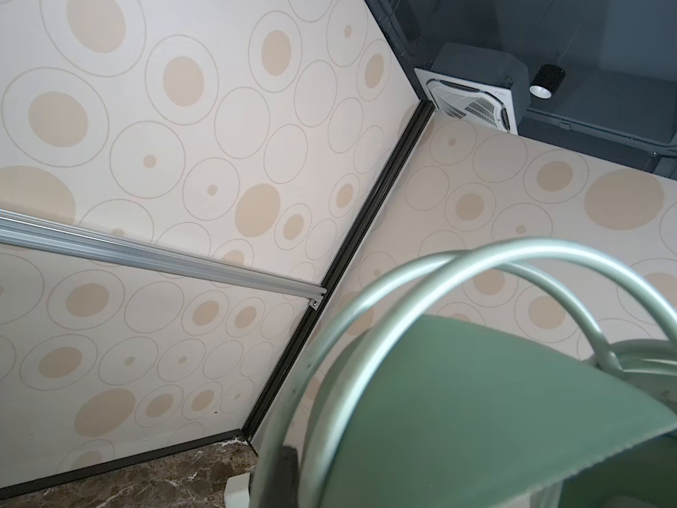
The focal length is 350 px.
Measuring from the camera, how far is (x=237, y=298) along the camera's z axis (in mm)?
730

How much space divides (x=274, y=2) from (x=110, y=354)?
0.59 meters

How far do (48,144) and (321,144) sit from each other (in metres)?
0.45

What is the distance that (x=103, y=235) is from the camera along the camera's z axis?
453mm

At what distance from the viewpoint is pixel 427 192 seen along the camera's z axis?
2.825 feet

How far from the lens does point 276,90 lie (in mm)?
573

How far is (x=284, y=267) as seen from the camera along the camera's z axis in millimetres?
791

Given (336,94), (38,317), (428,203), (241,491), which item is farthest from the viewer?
(428,203)

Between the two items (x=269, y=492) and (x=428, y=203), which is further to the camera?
(x=428, y=203)

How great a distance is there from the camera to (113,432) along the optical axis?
25.25 inches

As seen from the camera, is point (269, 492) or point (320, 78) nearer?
point (269, 492)

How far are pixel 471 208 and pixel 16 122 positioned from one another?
2.559 ft

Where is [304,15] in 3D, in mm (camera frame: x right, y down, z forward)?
(-56, -346, 552)

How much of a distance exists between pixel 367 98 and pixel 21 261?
64.9 centimetres

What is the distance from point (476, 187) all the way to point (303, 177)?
0.38m

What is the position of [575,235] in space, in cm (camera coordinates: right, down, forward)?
(43.1, -3.1, 68.9)

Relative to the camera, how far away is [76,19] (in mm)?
357

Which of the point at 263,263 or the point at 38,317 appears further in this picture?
the point at 263,263

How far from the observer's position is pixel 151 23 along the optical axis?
408 mm

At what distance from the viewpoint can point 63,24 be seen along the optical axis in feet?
1.15

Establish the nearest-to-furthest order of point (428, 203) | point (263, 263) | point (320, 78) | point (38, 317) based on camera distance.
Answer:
point (38, 317) → point (320, 78) → point (263, 263) → point (428, 203)

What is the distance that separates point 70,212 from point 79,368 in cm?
26.5

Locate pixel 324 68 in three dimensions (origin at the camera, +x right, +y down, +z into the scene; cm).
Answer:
(-2.8, -30.5, 62.6)
